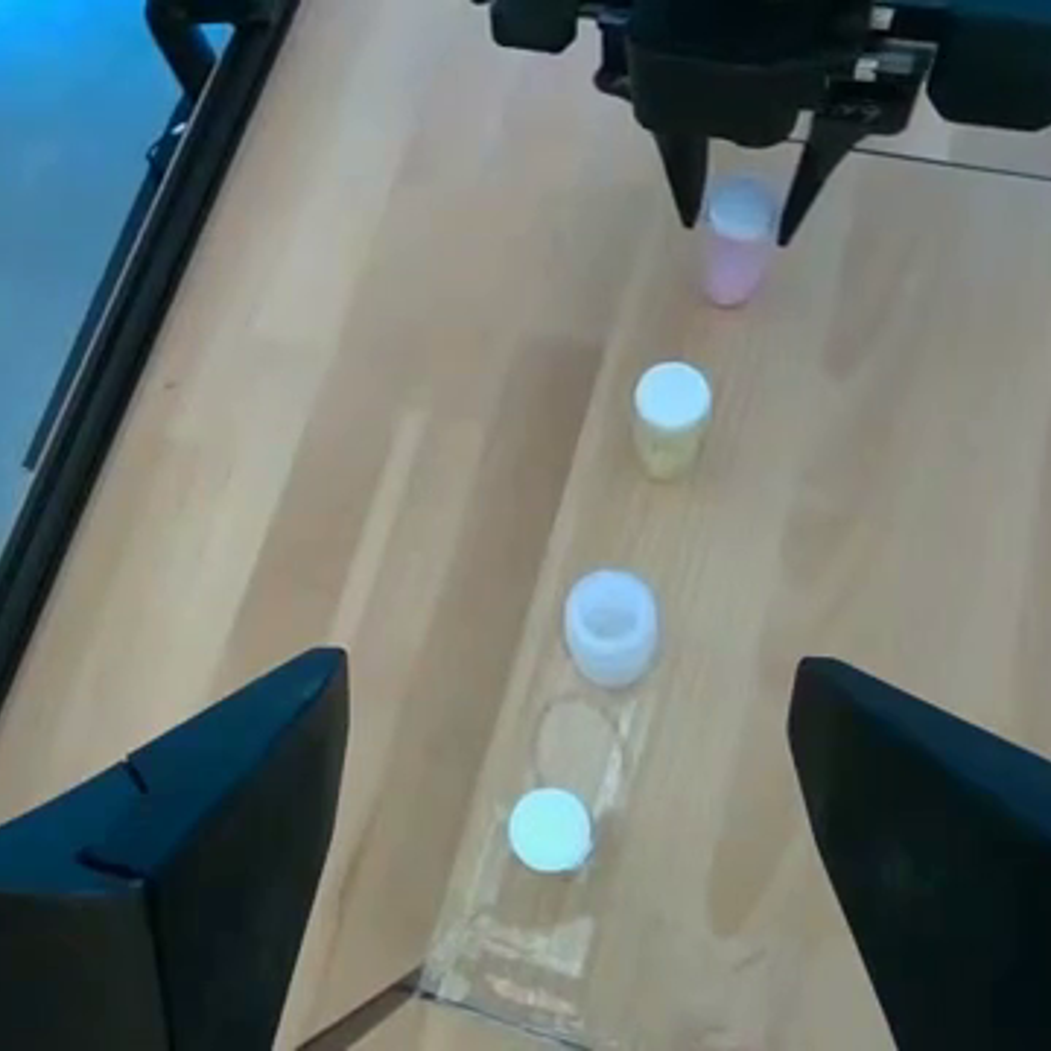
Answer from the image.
On the horizontal interval spanning the centers of the white cap near (547, 830) and the pink bottle near (742, 205), which end, left or right, is the pink bottle near (742, 205) at?
[A] left [B] right
=> B
If this image were rotated a full 360 degrees, on which side of the pink bottle near (742, 205) would the white cap near (547, 830) be, left or right?
[A] right [B] left
=> B
Cutting away the image from the bottom up, is the pink bottle near (742, 205) gone before the white cap near (547, 830)?
[A] yes [B] no
=> B
